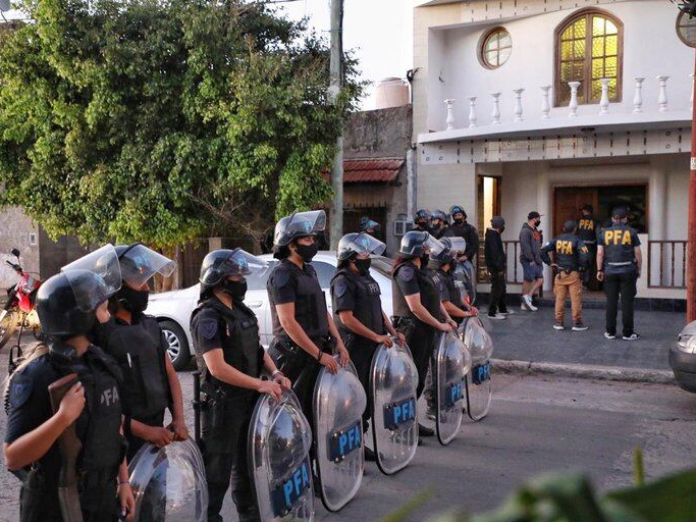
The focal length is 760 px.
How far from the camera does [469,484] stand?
506 cm

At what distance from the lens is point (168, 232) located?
38.1ft

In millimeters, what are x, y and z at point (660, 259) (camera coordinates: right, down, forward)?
(5483, -27, 13445)

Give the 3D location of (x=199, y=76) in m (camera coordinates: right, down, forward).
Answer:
(-2.28, -2.81, 11.57)

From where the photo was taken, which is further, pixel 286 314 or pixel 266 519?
pixel 286 314

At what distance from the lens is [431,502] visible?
15.8 feet

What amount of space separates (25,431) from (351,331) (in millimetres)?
3195

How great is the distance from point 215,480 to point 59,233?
9.75 meters

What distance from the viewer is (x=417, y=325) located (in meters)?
6.17

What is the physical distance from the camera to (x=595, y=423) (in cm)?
658

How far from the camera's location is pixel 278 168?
1166 cm

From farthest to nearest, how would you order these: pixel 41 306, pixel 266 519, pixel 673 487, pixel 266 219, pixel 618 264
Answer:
pixel 266 219 → pixel 618 264 → pixel 266 519 → pixel 41 306 → pixel 673 487

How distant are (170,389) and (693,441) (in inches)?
169

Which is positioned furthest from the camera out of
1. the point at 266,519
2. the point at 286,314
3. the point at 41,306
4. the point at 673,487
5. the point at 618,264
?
the point at 618,264

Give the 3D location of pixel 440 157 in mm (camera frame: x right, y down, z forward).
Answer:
(1777, -1984, 14613)

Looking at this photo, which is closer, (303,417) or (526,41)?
(303,417)

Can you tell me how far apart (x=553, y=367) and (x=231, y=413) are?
5.92 meters

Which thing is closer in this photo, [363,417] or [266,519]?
[266,519]

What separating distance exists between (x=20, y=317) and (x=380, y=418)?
7019 mm

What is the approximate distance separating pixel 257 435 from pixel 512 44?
492 inches

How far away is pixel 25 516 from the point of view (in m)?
2.57

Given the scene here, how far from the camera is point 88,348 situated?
2.73 metres

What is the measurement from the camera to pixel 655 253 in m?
13.5
